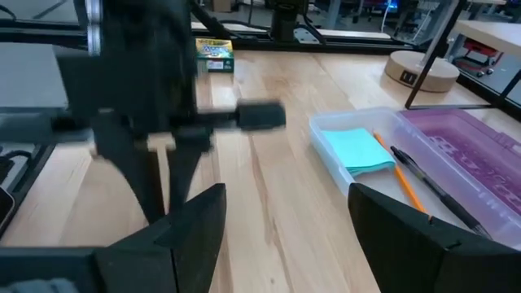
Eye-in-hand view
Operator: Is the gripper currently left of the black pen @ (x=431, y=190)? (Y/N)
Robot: Y
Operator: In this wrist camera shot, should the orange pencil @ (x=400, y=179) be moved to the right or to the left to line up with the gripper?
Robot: left
